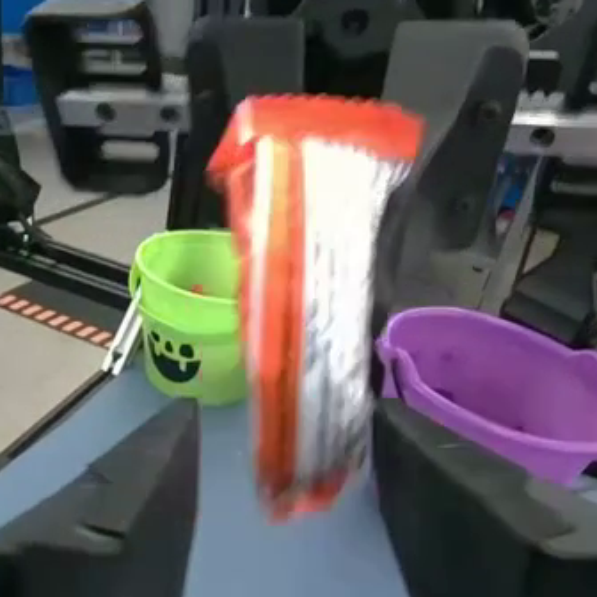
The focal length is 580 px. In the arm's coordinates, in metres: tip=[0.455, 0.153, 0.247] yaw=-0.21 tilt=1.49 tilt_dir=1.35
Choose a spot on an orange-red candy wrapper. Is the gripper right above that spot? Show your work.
Orange-red candy wrapper: pixel (311, 159)
Spot straight below the gripper: below the image
Error right in the image ~ -0.004 m
Error up in the image ~ 0.009 m
Image right, in the arm's axes = (cos(yaw), sin(yaw)) = (cos(-0.21), sin(-0.21)) = (0.978, -0.208)
Image up, in the arm's axes = (-sin(yaw), cos(yaw)) = (0.208, 0.978)
Move = error right * image right + error up * image up = -0.004 * (0.978, -0.208) + 0.009 * (0.208, 0.978) = (-0.002, 0.010) m
Target = tip + move = (0.455, 0.153) + (-0.002, 0.010) = (0.453, 0.163) m
Distance to move = sqrt((-0.002)**2 + 0.010**2) = 0.010 m
Lined up (within 0.02 m)? 0.010 < 0.02, so yes
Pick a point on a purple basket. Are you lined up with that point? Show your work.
Purple basket: pixel (525, 393)
Spot straight below the gripper: below the image
Error right in the image ~ 0.239 m
Error up in the image ~ 0.289 m
Image right, in the arm's axes = (cos(yaw), sin(yaw)) = (cos(-0.21), sin(-0.21)) = (0.978, -0.208)
Image up, in the arm's axes = (-sin(yaw), cos(yaw)) = (0.208, 0.978)
Move = error right * image right + error up * image up = 0.239 * (0.978, -0.208) + 0.289 * (0.208, 0.978) = (0.294, 0.233) m
Target = tip + move = (0.455, 0.153) + (0.294, 0.233) = (0.749, 0.386) m
Distance to move = sqrt(0.294**2 + 0.233**2) = 0.375 m
Lined up (within 0.02 m)? 0.375 >= 0.02, so no
